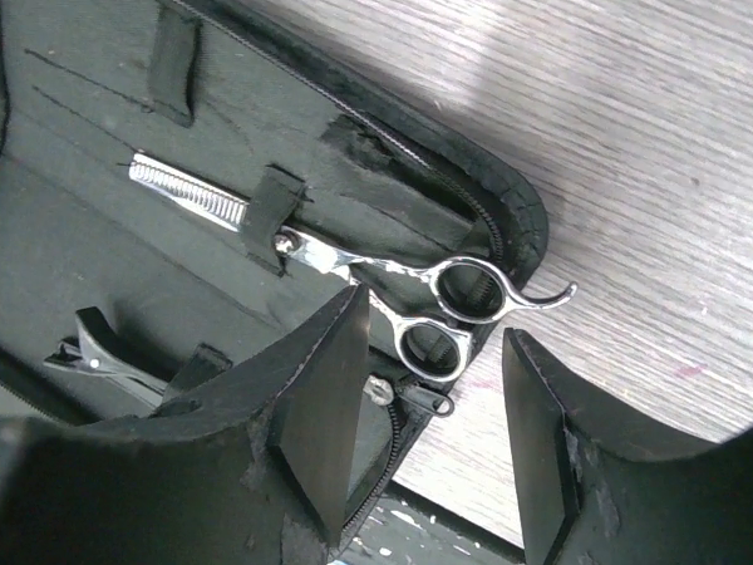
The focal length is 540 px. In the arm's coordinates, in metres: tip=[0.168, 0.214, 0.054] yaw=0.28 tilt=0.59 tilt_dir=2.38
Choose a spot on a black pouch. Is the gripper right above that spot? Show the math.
Black pouch: pixel (122, 65)
Where the gripper would land: (464, 293)
Gap right in the picture ~ -0.129 m
Gap up in the picture ~ 0.070 m
Picture right, in the arm's axes = (cos(yaw), sin(yaw)) = (cos(0.28), sin(0.28)) = (0.961, 0.276)
Picture up, in the arm's axes = (-sin(yaw), cos(yaw)) = (-0.276, 0.961)
Move = gap right * picture right + gap up * picture up = -0.129 * (0.961, 0.276) + 0.070 * (-0.276, 0.961) = (-0.143, 0.032) m
New position = tip + move = (0.168, 0.214) + (-0.143, 0.032) = (0.025, 0.246) m
Length of the move = sqrt((-0.143)**2 + 0.032**2) = 0.147 m
Lined up (within 0.02 m)? 0.147 >= 0.02, so no
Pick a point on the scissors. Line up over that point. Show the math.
Scissors: pixel (210, 201)
Where the gripper would land: (464, 293)
Gap right in the picture ~ -0.100 m
Gap up in the picture ~ 0.022 m
Picture right, in the arm's axes = (cos(yaw), sin(yaw)) = (cos(0.28), sin(0.28)) = (0.961, 0.276)
Picture up, in the arm's axes = (-sin(yaw), cos(yaw)) = (-0.276, 0.961)
Move = gap right * picture right + gap up * picture up = -0.100 * (0.961, 0.276) + 0.022 * (-0.276, 0.961) = (-0.102, -0.006) m
New position = tip + move = (0.168, 0.214) + (-0.102, -0.006) = (0.066, 0.208) m
Length of the move = sqrt((-0.102)**2 + (-0.006)**2) = 0.102 m
Lined up before moving (within 0.02 m)? 0.102 >= 0.02, so no
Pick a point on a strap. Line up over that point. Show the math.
Strap: pixel (173, 57)
Where the gripper would land: (464, 293)
Gap right in the picture ~ -0.100 m
Gap up in the picture ~ 0.072 m
Picture right, in the arm's axes = (cos(yaw), sin(yaw)) = (cos(0.28), sin(0.28)) = (0.961, 0.276)
Picture up, in the arm's axes = (-sin(yaw), cos(yaw)) = (-0.276, 0.961)
Move = gap right * picture right + gap up * picture up = -0.100 * (0.961, 0.276) + 0.072 * (-0.276, 0.961) = (-0.116, 0.042) m
New position = tip + move = (0.168, 0.214) + (-0.116, 0.042) = (0.052, 0.256) m
Length of the move = sqrt((-0.116)**2 + 0.042**2) = 0.123 m
Lined up before moving (within 0.02 m)? 0.123 >= 0.02, so no
